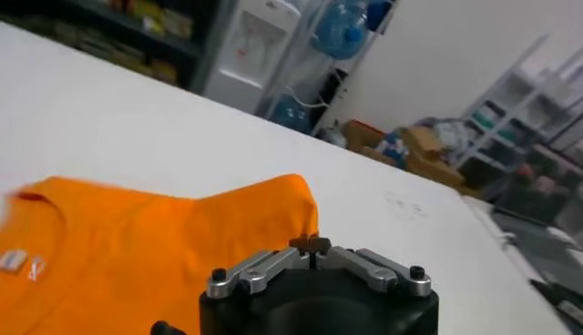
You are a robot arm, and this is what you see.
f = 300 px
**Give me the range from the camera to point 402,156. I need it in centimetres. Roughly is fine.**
Looks like 216 centimetres.

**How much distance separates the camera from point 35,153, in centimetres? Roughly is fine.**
Roughly 33 centimetres from the viewpoint.

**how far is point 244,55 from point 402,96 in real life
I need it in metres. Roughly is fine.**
Approximately 1.33 metres.

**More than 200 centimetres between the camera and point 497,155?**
Yes

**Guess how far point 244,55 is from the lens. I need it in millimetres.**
1529 millimetres, roughly.

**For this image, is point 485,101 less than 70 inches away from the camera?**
No

